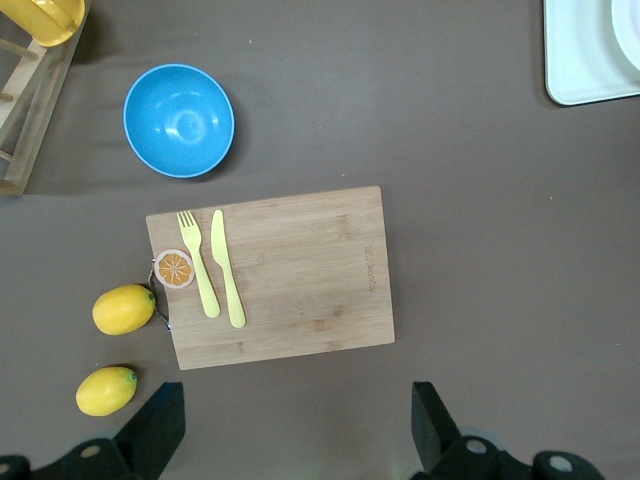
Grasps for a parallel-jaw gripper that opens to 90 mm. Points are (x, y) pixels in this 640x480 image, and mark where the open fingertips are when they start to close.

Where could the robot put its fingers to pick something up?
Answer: [[85, 369], [134, 405]]

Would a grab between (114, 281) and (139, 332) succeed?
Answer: Yes

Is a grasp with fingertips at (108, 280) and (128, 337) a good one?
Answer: Yes

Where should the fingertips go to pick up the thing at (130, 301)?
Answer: [[107, 283], [149, 328]]

